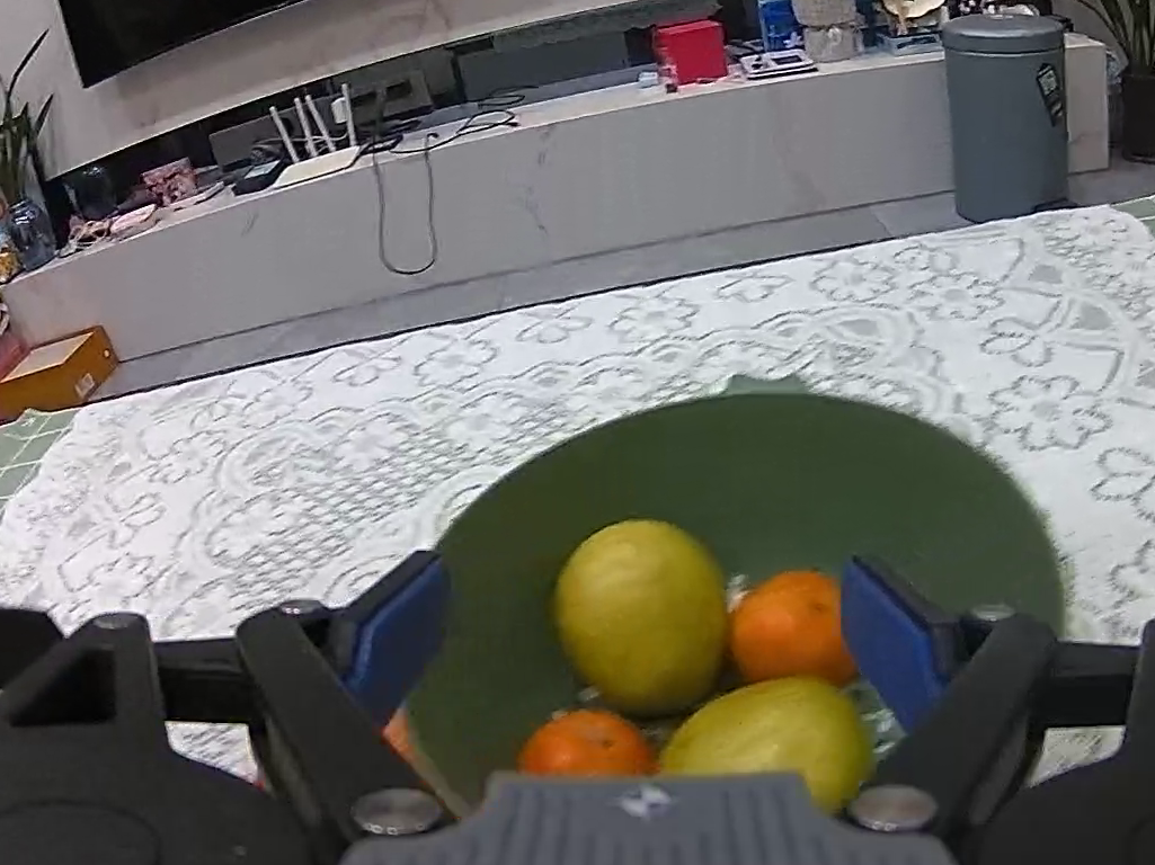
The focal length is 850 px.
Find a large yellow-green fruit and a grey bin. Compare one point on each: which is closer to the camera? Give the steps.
Large yellow-green fruit: pixel (638, 597), depth ≈ 26.7 cm
Grey bin: pixel (1007, 63), depth ≈ 139.6 cm
Compare the depths: 26.7 < 139.6
Answer: large yellow-green fruit
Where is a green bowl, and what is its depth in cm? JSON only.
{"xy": [782, 481], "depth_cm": 31.2}
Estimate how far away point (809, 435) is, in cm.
30.4
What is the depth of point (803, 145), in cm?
169.4
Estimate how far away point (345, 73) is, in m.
1.82
